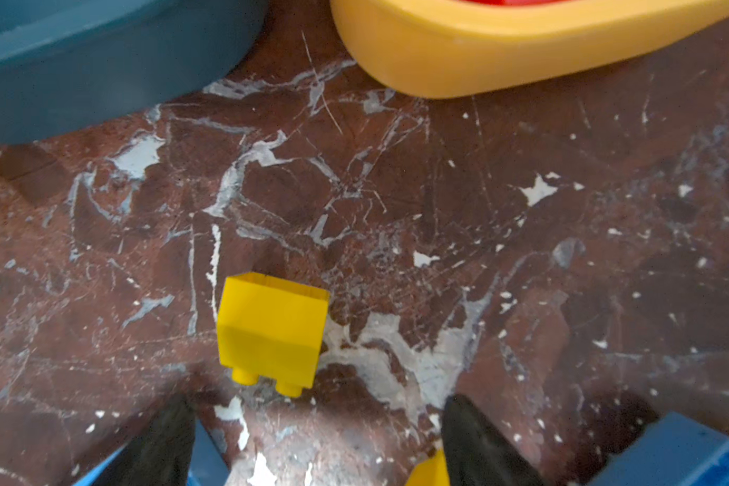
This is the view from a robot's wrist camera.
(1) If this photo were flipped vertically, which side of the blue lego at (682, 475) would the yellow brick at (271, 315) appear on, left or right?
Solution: left
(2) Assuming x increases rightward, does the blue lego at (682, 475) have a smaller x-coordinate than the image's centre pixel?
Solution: no
